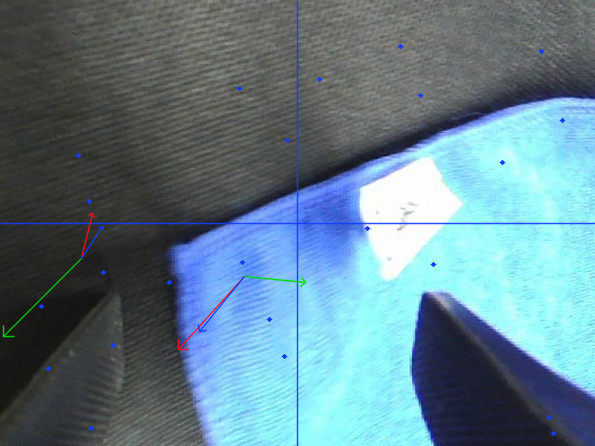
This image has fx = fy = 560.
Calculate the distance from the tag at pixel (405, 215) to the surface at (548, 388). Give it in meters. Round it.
0.07 m
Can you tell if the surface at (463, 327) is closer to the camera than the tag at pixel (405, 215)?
yes
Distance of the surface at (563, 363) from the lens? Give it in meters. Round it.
0.20 m
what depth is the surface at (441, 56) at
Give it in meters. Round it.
0.15 m
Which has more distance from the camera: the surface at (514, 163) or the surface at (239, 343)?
the surface at (514, 163)
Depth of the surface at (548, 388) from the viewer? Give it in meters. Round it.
0.09 m
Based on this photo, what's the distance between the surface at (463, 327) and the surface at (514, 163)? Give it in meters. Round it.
0.08 m
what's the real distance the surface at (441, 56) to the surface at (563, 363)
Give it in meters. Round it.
0.12 m
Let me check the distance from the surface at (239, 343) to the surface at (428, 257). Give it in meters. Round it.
0.06 m
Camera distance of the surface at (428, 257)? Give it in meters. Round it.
0.16 m
